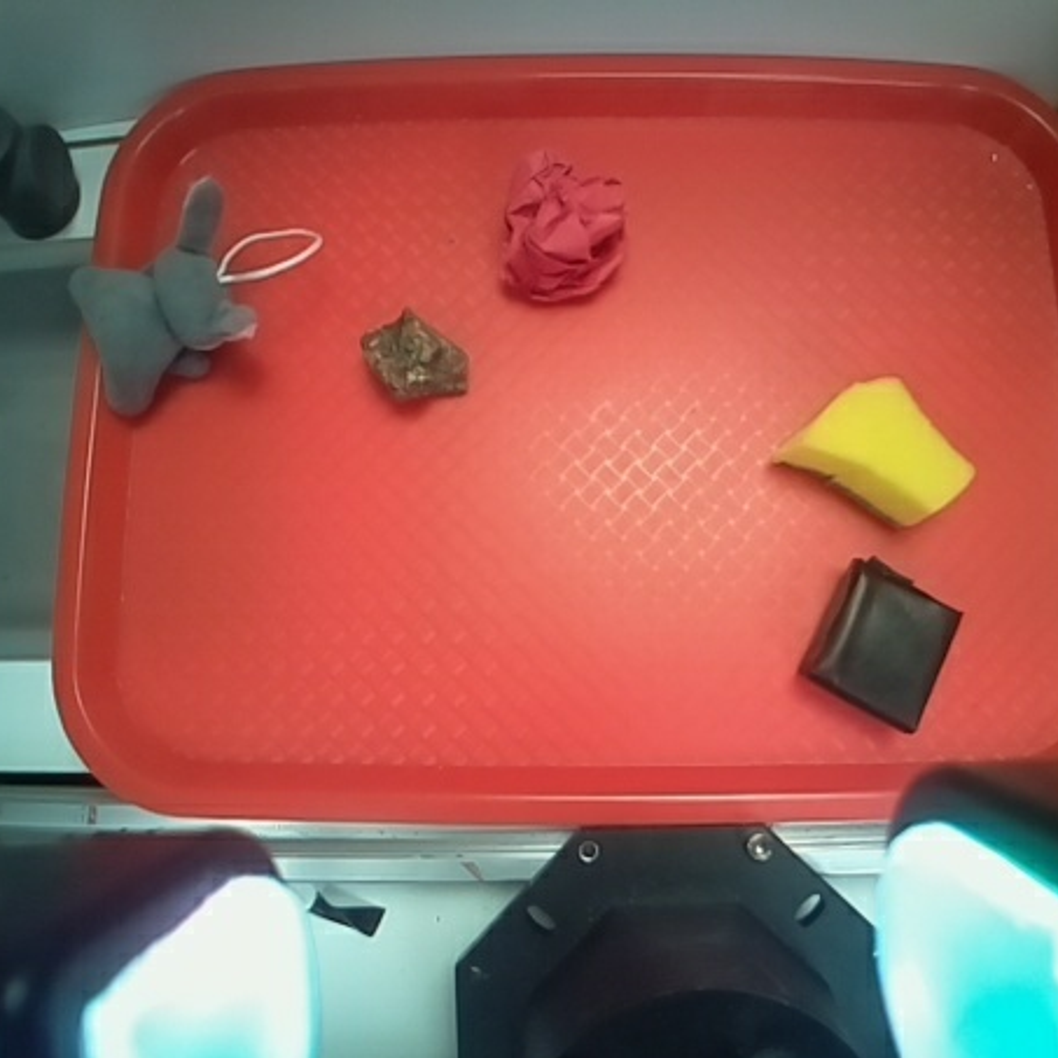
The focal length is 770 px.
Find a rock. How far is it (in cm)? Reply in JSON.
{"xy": [412, 356], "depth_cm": 26.9}
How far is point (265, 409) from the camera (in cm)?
29.6
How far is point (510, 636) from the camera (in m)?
0.289
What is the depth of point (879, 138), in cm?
31.3
